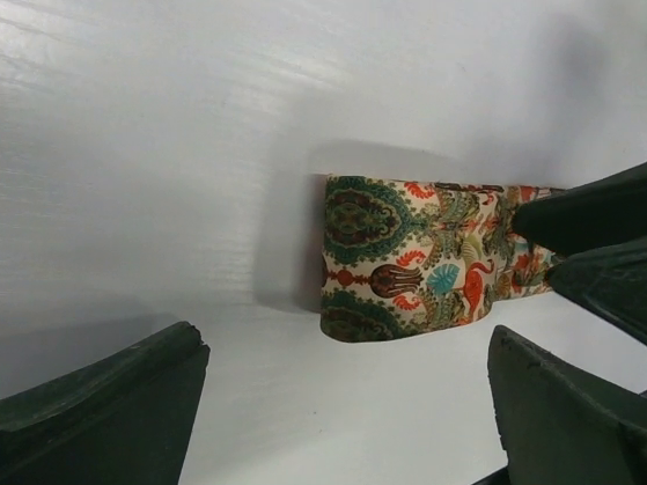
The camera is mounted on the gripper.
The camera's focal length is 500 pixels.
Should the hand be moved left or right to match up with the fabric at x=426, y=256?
right
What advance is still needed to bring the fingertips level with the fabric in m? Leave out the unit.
0.034
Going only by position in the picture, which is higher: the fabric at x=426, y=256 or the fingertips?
the fabric at x=426, y=256
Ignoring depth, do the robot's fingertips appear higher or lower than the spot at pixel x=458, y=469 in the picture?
higher
